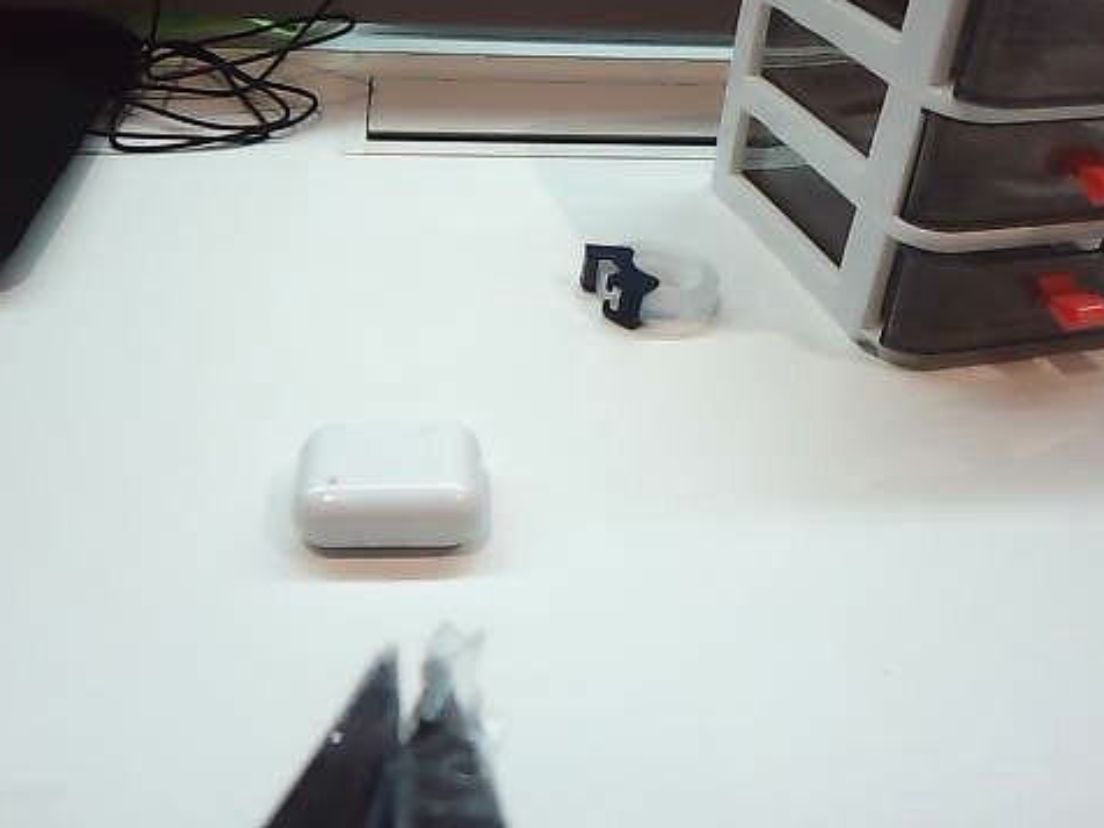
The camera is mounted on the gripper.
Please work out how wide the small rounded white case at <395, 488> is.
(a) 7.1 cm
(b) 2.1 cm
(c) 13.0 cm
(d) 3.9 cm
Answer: (d)
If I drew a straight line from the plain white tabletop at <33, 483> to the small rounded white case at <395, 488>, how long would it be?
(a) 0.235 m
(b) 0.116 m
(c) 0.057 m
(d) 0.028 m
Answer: (b)
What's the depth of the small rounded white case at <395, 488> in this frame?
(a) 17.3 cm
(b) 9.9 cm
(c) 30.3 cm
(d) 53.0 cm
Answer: (c)
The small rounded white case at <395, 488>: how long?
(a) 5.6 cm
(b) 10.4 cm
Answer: (a)
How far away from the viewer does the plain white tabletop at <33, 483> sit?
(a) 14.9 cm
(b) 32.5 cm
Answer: (b)
